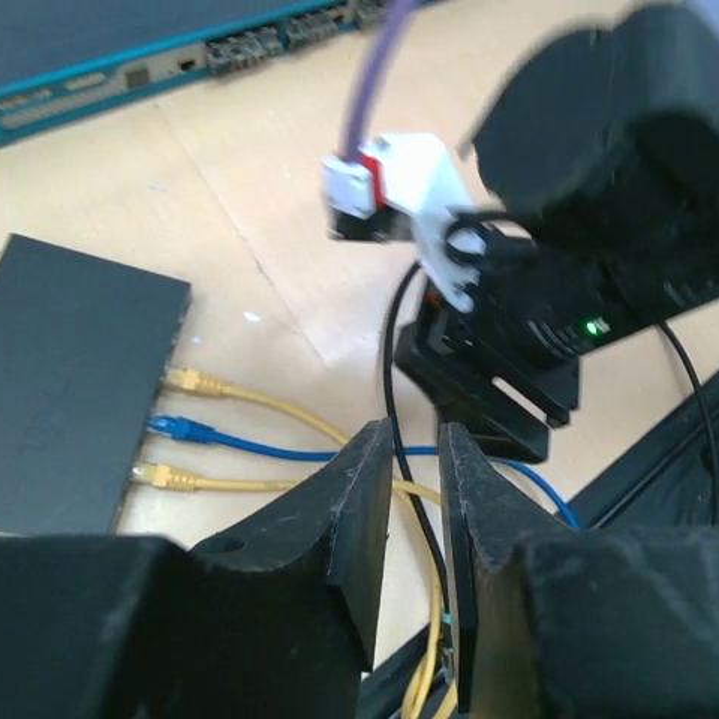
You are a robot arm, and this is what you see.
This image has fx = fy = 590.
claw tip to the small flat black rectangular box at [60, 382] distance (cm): 26.0
